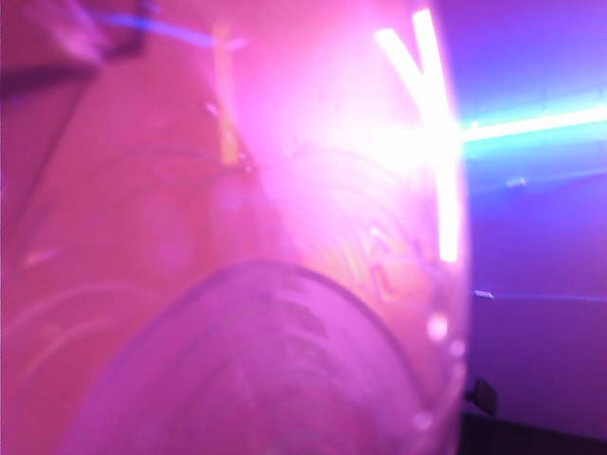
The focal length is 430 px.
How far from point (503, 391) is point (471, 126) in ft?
3.289

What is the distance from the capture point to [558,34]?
149.6 cm

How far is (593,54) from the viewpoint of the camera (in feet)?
4.739

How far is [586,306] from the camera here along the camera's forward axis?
147.8cm

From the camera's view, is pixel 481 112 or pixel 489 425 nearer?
pixel 489 425

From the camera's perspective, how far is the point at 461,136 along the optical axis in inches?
66.22

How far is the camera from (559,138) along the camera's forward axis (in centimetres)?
151.2

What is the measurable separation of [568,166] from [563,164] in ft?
0.053

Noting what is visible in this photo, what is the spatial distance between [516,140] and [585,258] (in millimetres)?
473

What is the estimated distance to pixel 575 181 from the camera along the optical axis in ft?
4.891

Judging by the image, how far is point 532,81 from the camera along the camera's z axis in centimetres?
154.4

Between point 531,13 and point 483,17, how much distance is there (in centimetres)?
16.7

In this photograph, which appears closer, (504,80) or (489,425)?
(489,425)

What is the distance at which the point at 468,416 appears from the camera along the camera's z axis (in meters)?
1.468

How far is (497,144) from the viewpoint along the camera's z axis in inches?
63.74

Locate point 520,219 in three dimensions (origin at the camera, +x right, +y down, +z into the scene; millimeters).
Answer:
(772, -25, 1583)

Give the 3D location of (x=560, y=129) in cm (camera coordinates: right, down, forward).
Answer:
(87.4, -33.7, 151.0)

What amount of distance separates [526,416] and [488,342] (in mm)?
281

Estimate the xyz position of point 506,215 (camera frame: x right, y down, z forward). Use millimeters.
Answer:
(734, -39, 1606)

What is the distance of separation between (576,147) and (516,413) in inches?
38.50
